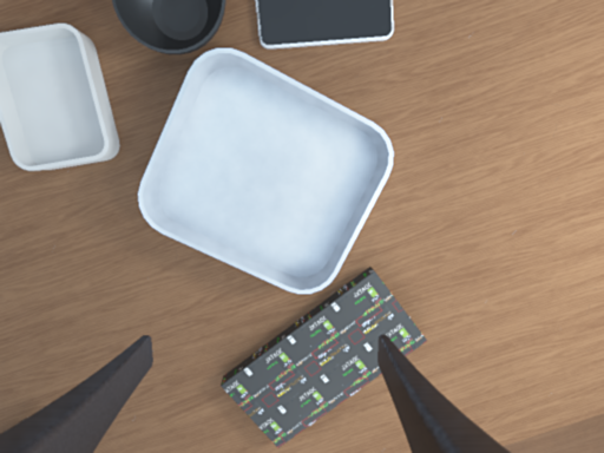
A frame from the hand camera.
- How far is the tray at [54, 99] from me, looking through this camera? In millimeters, please.
- Roughly 411 mm
- Where along the depth axis is the box at [321, 358], counting from the camera? In millimeters, please.
- Roughly 462 mm
- From where this photo was taken, how far away is the phone at [322, 21]? In millimeters, please.
- Roughly 407 mm
- What distance is the bin at [263, 172] from the camera at? In millimeters, please.
- Roughly 438 mm
- Give me the range from the camera to pixel [398, 70]. In millimeters, please.
- Roughly 429 mm
- What's the range from the camera to the bowl at [171, 23]? In millimeters, please.
- Roughly 403 mm
- Which lies at the greater depth: pixel [550, 350] or pixel [138, 11]?
- Pixel [550, 350]
